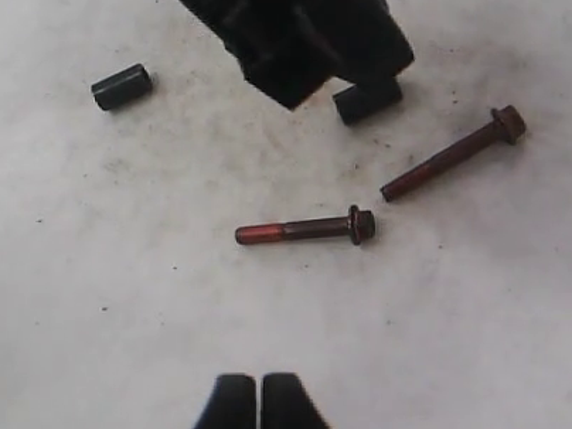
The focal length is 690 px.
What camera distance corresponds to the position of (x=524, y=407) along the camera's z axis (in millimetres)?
302

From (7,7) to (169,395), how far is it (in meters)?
0.314

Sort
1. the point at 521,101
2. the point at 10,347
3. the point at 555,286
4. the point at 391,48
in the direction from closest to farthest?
the point at 391,48
the point at 555,286
the point at 521,101
the point at 10,347

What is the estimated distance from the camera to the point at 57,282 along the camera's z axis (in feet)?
1.309

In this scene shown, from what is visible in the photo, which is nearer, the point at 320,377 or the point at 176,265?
the point at 320,377

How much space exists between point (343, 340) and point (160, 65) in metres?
0.211

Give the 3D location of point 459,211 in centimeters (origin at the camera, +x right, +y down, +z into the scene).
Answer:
(8.4, -0.1, 34.3)

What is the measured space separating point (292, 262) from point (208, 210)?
6.0 cm

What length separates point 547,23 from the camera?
0.366 m

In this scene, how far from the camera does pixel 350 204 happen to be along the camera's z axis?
1.187ft

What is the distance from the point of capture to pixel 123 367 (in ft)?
1.202

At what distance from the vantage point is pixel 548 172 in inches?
13.27

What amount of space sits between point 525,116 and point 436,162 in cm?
4.9

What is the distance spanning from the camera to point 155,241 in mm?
389

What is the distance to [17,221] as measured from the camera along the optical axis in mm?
424

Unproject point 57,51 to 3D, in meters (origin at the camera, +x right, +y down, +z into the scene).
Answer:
(-0.154, -0.110, 0.466)

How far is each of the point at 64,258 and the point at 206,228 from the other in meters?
0.091

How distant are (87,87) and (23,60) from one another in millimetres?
62

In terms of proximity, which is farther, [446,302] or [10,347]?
[10,347]

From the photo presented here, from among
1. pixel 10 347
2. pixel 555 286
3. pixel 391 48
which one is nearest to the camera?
pixel 391 48

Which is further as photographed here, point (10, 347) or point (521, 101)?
point (10, 347)

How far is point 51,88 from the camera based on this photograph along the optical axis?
0.456m

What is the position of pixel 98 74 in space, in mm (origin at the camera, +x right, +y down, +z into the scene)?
(-121, -91, 448)
